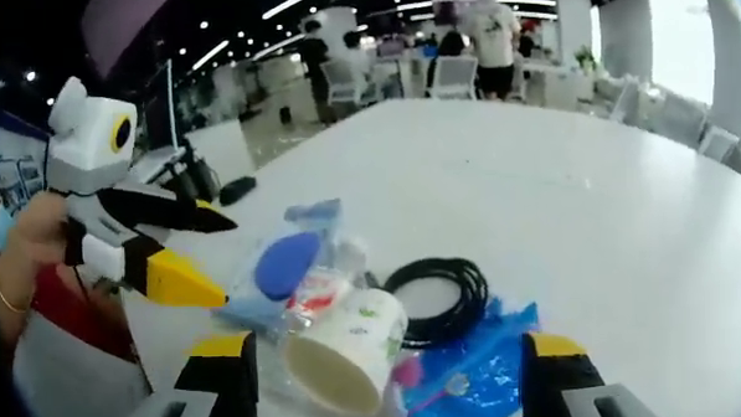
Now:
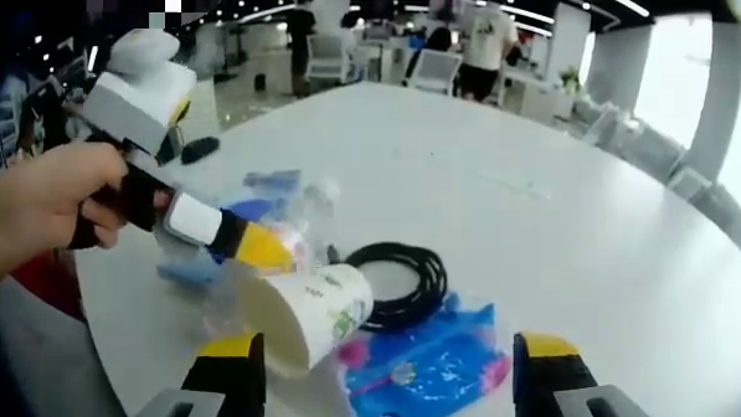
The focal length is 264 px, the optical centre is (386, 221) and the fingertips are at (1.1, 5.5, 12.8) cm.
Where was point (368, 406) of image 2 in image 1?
out of view
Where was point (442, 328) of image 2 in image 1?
[489, 334]
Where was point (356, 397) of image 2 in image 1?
[414, 415]
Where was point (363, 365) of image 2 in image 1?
[417, 383]
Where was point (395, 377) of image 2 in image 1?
[450, 390]
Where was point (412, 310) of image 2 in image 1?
[458, 322]
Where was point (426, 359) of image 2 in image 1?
[478, 367]
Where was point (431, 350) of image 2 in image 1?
[482, 358]
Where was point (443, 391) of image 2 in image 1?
[498, 396]
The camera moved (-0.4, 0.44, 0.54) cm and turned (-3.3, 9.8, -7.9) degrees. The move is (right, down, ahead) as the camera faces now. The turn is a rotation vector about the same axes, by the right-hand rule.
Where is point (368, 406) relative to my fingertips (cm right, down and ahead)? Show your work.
In image 1: out of view, so can't triangulate
Depth ≈ 14.7 cm
Right of the camera ≈ -1.3 cm
Down from the camera ≈ 12.6 cm
Offset = (right, down, depth) - fingertips = (-1.3, 12.6, 14.7) - (1.1, 5.5, 12.8) = (-2.4, 7.1, 1.9) cm
If I closed now, would that point be between the fingertips? no
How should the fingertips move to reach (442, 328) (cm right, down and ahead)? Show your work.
In image 1: (489, 334)
Lens distortion: too large to triangulate
Depth ≈ 19.0 cm
Right of the camera ≈ 4.3 cm
Down from the camera ≈ 8.3 cm
Offset = (right, down, depth) - fingertips = (4.3, 8.3, 19.0) - (1.1, 5.5, 12.8) = (3.2, 2.8, 6.2) cm
If I closed now, would that point be between the fingertips? no
